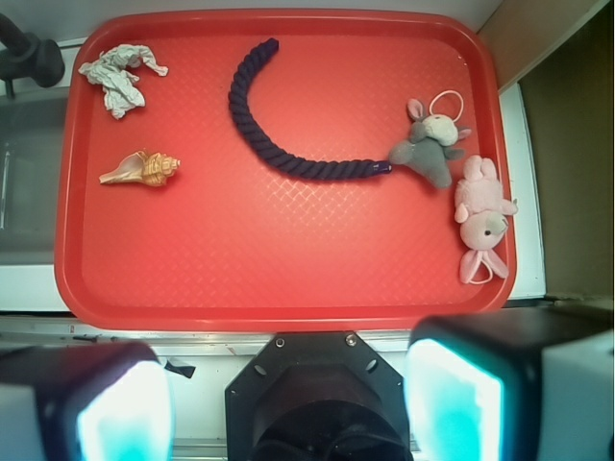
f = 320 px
> dist the paper at column 120, row 76 to the shell at column 142, row 170 (cm)? Roughly is fine.
10 centimetres
> How far from the camera would you say the spot at pixel column 254, row 349 is (cm)? Roughly is fine.
28 centimetres
> How far is the spot at pixel column 299, row 191 located from the spot at pixel column 285, row 280 (cm)? Roughly is fine.
8 centimetres
> How far apart, point to point, are the spot at pixel column 254, row 349 and the spot at pixel column 365, row 134 (cm)? Roughly is fine.
22 centimetres
> The spot at pixel column 515, row 238 and the spot at pixel column 299, row 129: distance (cm)? Roughly is fine.
22 centimetres
